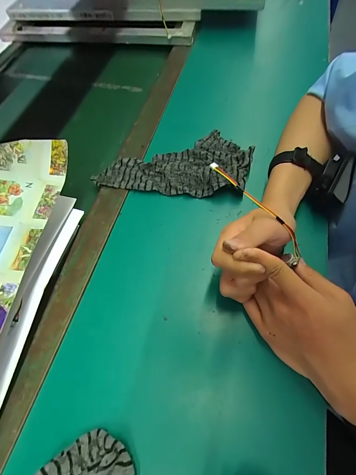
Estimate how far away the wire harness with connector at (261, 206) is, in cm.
27.2
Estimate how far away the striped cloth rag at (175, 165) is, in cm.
41.0
